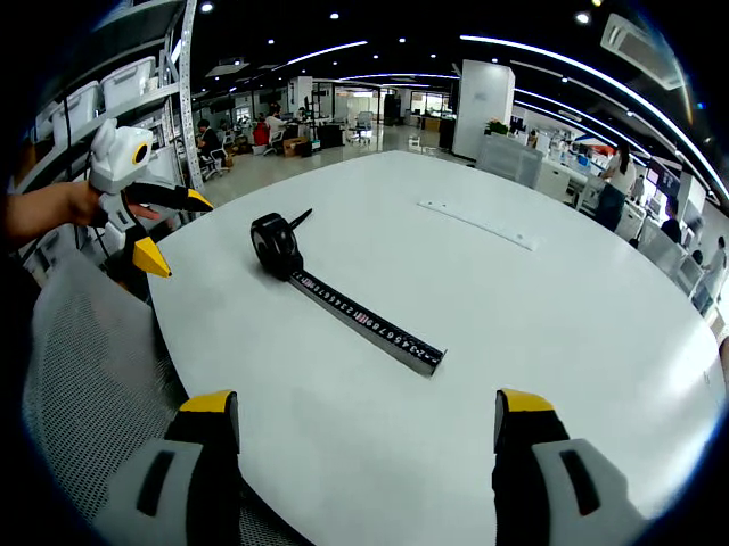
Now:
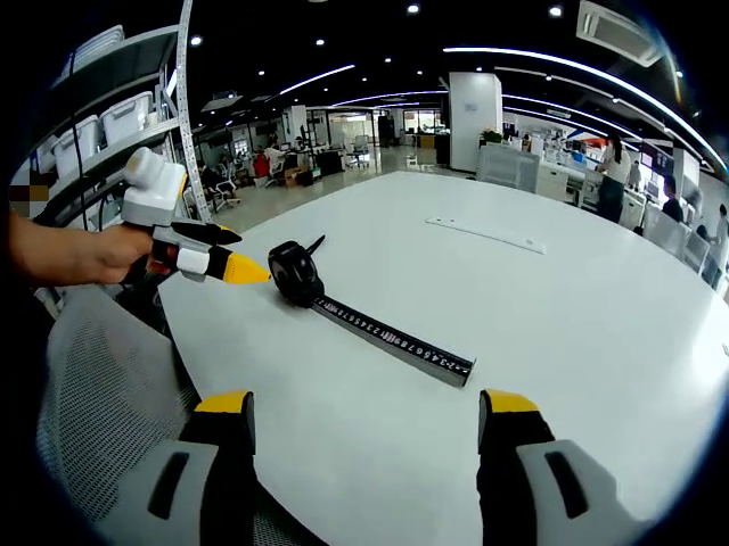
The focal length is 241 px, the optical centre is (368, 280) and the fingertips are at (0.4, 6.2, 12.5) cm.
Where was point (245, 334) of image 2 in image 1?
[225, 306]
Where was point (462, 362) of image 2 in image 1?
[432, 352]
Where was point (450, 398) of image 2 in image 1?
[419, 387]
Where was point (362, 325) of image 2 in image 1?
[337, 304]
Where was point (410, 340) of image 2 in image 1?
[382, 323]
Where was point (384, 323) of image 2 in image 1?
[357, 303]
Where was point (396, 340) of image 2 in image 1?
[369, 322]
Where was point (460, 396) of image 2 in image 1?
[429, 385]
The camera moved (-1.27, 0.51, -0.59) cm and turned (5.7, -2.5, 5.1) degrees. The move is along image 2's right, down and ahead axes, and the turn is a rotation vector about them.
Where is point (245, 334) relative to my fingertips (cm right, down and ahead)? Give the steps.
Same point in image 1: (225, 306)
Lens distortion: too large to triangulate
Estimated depth ≈ 30.5 cm
Right of the camera ≈ -17.5 cm
Down from the camera ≈ 7.7 cm
Offset = (right, down, depth) - fingertips = (-17.5, 7.7, 30.5) - (0.4, 6.2, 12.5) = (-17.9, 1.5, 18.0) cm
Between the fingers? no
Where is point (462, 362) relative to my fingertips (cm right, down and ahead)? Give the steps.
Same point in image 1: (432, 352)
Lens distortion: too large to triangulate
Estimated depth ≈ 22.9 cm
Right of the camera ≈ 9.9 cm
Down from the camera ≈ 8.6 cm
Offset = (right, down, depth) - fingertips = (9.9, 8.6, 22.9) - (0.4, 6.2, 12.5) = (9.5, 2.4, 10.4) cm
Between the fingers? no
